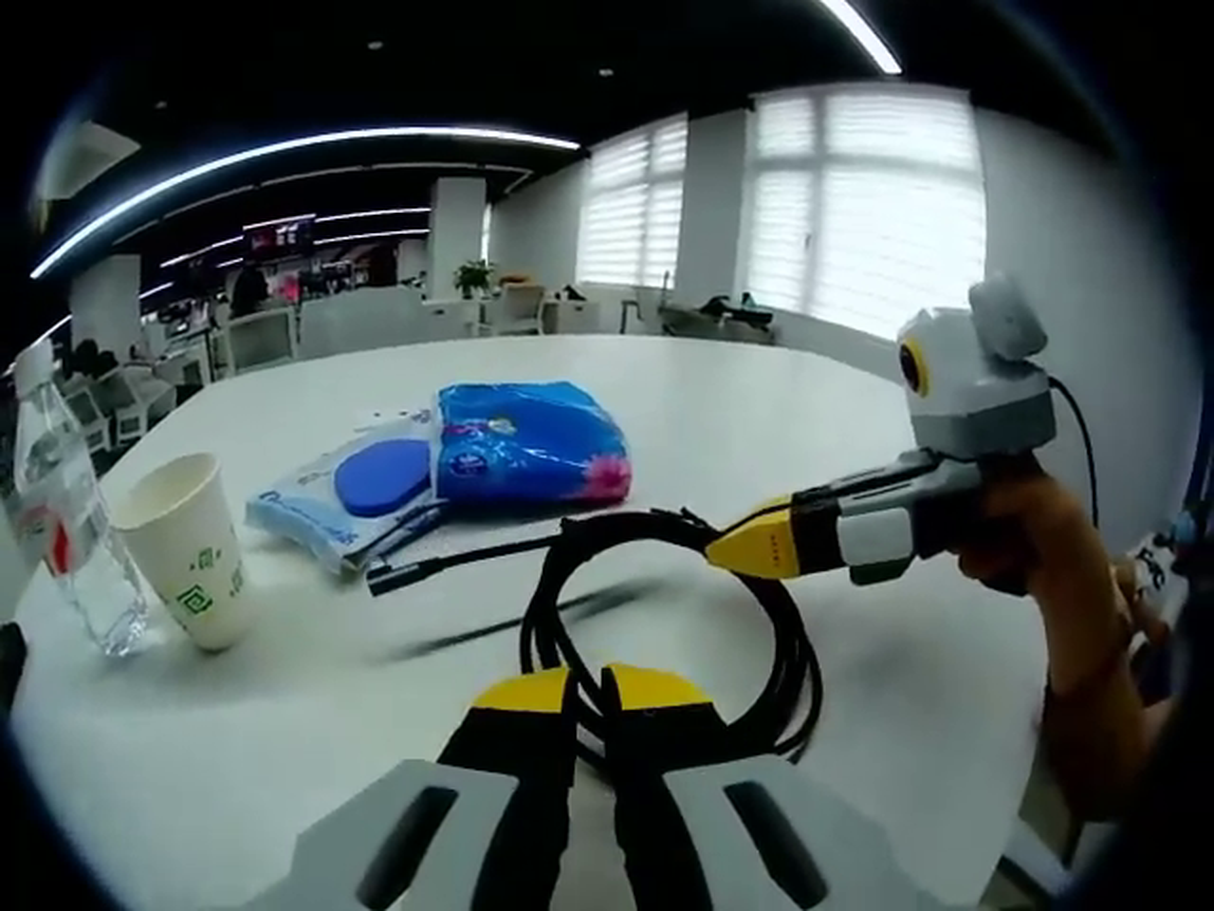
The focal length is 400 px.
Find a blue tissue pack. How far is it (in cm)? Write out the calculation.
Pixel: (516, 441)
Edges: (439, 442), (625, 442)
Apparent size = 625 - 439 = 186 px
True size ≈ 12.5 cm
Distance from the camera = focal length · true size / apparent size = 400 · 12.5 / 186 = 26.9 cm
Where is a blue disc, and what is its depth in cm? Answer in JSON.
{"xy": [386, 473], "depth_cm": 26.6}
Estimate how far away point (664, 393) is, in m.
0.585
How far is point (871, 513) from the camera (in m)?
0.127
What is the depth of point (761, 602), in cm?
19.8
